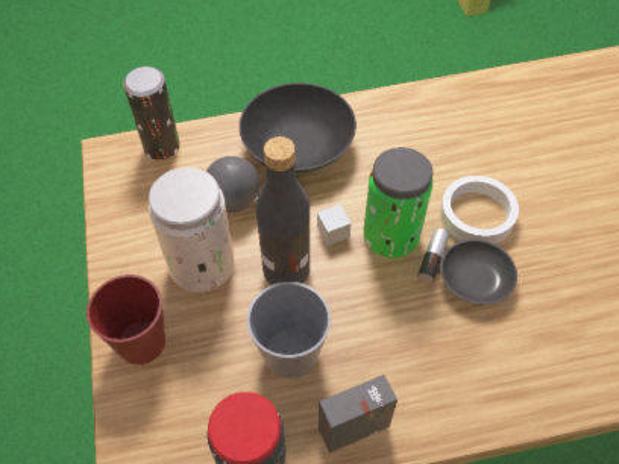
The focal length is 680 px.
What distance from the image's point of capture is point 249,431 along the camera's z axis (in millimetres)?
641

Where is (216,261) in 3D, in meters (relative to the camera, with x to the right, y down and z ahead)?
(-0.109, 0.035, 0.787)

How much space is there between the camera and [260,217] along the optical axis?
72.8 cm

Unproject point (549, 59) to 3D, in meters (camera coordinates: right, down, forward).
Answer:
(0.369, -0.265, 1.060)

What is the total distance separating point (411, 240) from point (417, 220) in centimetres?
4.0

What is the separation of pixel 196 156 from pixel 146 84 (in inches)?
5.59

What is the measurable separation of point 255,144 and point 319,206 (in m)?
0.13

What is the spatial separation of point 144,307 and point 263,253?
0.15 metres

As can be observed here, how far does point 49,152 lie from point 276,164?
1.41m

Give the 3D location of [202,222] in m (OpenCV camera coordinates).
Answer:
(-0.115, -0.011, 0.719)

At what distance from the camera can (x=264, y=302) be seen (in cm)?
74.3

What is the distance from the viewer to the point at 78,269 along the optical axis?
5.449 ft

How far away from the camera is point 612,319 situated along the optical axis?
81.5 centimetres

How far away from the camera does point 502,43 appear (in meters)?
2.11

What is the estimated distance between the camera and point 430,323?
0.81 metres

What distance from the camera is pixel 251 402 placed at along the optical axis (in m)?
0.66

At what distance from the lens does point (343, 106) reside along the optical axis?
3.134ft
